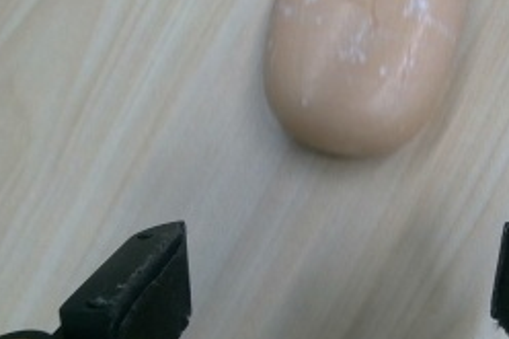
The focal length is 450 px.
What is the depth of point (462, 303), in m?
0.139
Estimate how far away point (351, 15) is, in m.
0.126
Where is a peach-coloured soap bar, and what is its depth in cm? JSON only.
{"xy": [366, 29], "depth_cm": 12.5}
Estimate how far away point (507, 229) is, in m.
0.092
